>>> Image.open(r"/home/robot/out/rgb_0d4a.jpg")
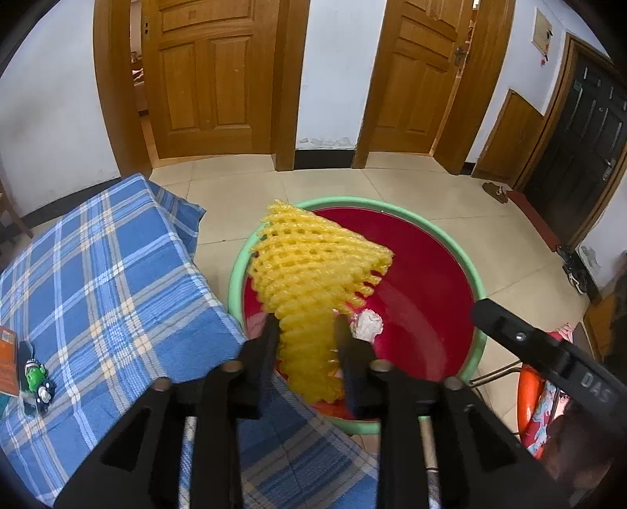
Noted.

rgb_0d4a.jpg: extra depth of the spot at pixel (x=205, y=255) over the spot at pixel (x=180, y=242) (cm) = 68.8
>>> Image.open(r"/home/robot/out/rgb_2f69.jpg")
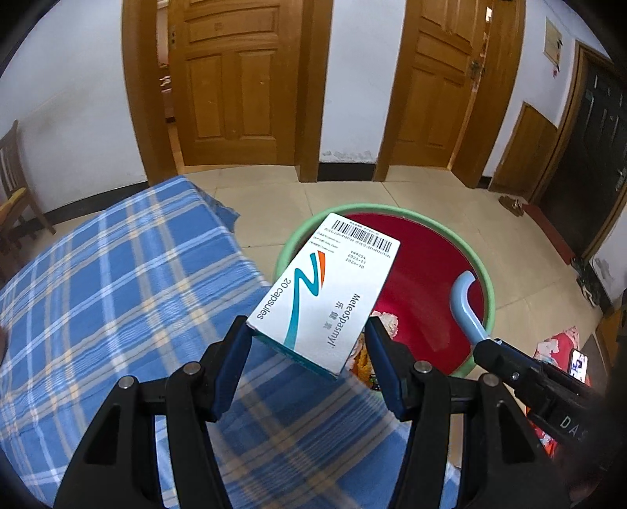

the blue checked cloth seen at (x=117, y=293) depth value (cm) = 17.7
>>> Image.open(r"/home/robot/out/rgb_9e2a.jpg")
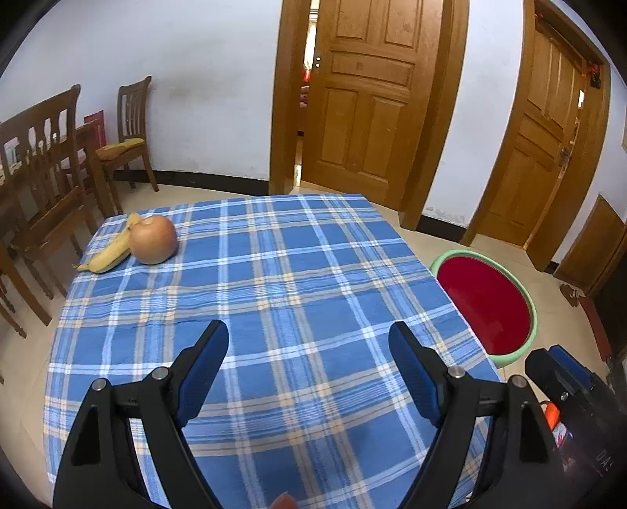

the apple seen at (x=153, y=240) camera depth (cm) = 26.3
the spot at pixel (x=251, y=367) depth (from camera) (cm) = 21.1
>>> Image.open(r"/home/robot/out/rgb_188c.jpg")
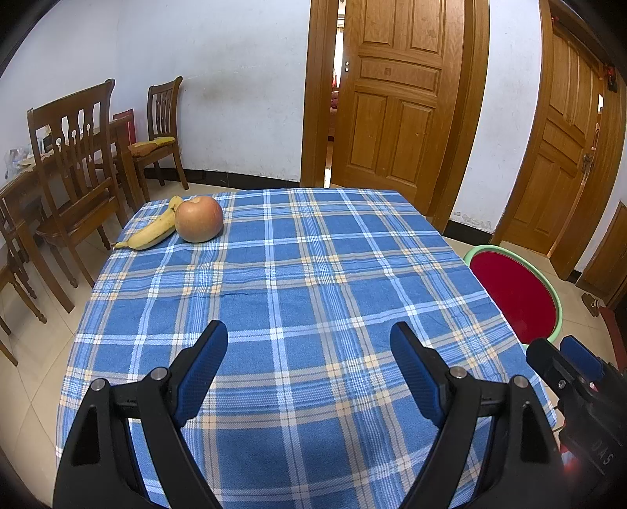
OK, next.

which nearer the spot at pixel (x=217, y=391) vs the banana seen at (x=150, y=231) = spot at pixel (x=217, y=391)
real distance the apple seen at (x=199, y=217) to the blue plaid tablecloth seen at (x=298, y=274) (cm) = 15.1
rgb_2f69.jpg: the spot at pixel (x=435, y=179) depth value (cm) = 155.4
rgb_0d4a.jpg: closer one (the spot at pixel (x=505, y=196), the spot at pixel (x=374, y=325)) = spot at pixel (x=374, y=325)
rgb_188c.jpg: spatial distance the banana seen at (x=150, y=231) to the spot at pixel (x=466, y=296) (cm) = 45.9
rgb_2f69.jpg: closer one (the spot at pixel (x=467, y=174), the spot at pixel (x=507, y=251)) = spot at pixel (x=507, y=251)
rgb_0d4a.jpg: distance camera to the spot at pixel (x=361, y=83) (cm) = 94.5
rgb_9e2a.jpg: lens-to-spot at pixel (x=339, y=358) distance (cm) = 22.9
